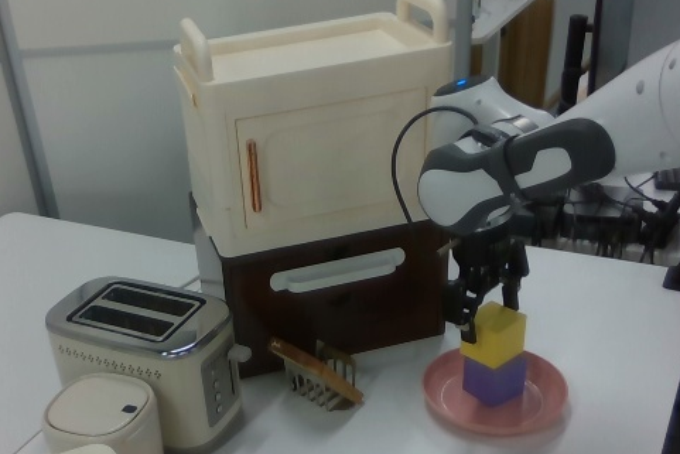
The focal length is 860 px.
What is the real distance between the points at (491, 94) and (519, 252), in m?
0.262
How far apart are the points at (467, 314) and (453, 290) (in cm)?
4.8
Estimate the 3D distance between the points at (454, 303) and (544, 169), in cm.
32.6
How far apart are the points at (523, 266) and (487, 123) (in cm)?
26.7
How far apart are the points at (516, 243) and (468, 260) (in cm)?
9.8
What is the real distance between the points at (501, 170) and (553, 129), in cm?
7.5
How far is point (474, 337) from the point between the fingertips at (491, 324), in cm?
5.1
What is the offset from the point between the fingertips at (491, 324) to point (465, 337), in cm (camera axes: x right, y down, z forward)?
-4.4, 1.7, -3.5
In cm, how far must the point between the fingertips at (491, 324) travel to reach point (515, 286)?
6.2
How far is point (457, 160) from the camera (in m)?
0.913
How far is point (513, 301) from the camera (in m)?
1.204
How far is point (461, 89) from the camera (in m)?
0.998
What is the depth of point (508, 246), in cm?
111.2
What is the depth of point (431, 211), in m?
0.962
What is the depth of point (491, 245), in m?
1.094
